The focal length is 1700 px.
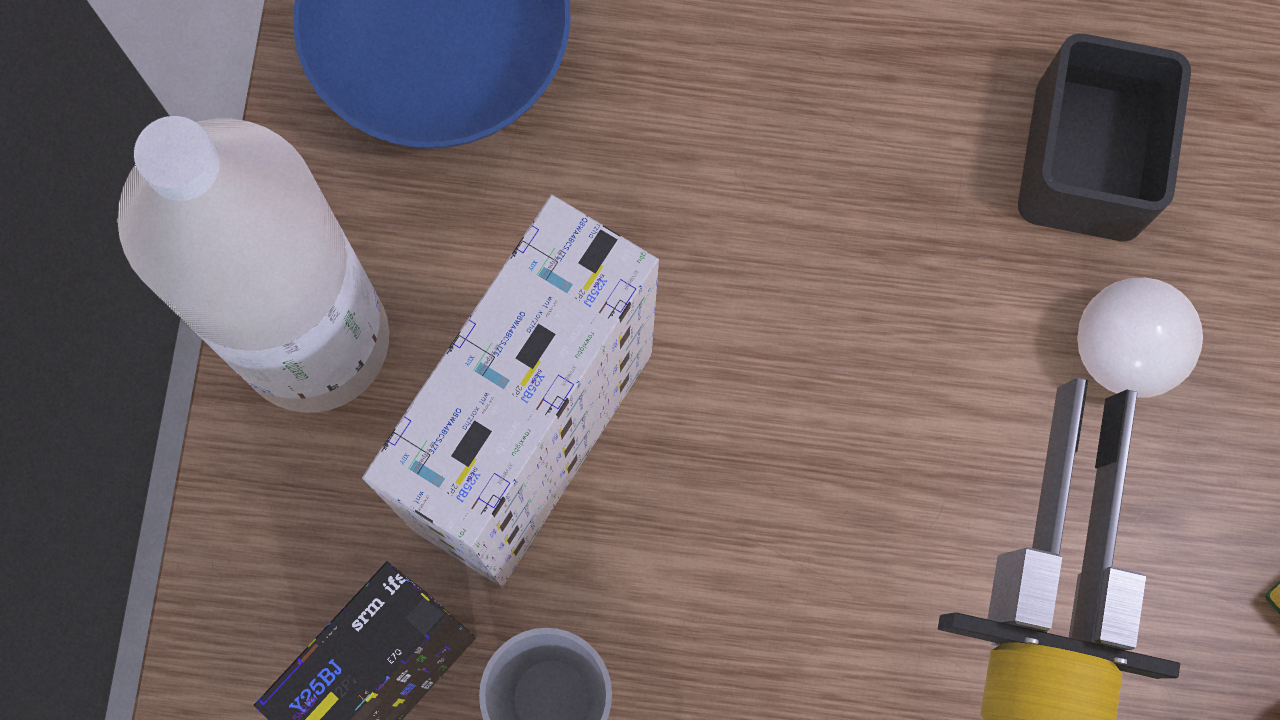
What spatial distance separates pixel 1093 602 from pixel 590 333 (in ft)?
0.84

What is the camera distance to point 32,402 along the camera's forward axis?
1377 mm

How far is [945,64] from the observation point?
1012 mm

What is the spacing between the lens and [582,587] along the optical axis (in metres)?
0.94

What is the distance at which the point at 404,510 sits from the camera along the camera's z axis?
31.35 inches

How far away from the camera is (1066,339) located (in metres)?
0.97

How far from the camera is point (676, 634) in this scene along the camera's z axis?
0.94 m

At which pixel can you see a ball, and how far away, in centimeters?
(1140, 337), 90.9 centimeters

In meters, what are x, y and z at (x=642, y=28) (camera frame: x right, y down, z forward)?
(0.002, -0.198, 1.015)

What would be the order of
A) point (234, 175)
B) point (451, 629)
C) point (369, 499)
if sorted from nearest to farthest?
point (234, 175), point (451, 629), point (369, 499)

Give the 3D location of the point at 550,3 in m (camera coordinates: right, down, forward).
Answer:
(-0.052, -0.208, 0.991)

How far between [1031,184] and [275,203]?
44.8cm

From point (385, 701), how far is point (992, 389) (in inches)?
15.27

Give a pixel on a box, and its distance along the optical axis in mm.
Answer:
(371, 656), 764 mm

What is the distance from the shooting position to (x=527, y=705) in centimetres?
92.2

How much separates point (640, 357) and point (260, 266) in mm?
263

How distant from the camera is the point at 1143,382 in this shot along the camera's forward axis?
0.92 m

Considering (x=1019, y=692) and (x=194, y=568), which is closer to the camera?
(x=1019, y=692)

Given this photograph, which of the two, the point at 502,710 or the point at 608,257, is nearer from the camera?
the point at 608,257
